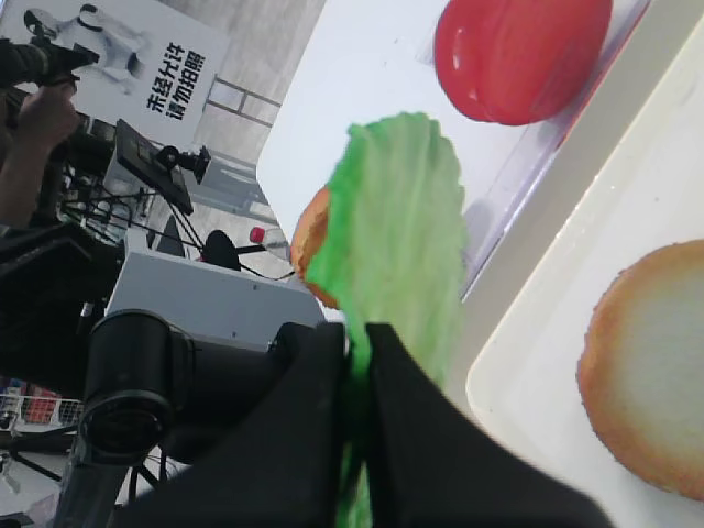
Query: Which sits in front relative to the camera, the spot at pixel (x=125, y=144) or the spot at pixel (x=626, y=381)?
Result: the spot at pixel (x=626, y=381)
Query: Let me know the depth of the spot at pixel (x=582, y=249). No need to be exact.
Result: 27 centimetres
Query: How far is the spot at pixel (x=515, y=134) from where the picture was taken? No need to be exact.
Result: 33 centimetres
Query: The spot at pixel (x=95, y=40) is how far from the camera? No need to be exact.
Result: 223 centimetres
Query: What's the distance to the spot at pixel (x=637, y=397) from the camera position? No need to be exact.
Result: 21 centimetres
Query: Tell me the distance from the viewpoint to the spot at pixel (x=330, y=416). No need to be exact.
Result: 8 centimetres
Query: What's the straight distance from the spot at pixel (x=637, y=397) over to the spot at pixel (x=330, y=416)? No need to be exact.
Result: 17 centimetres
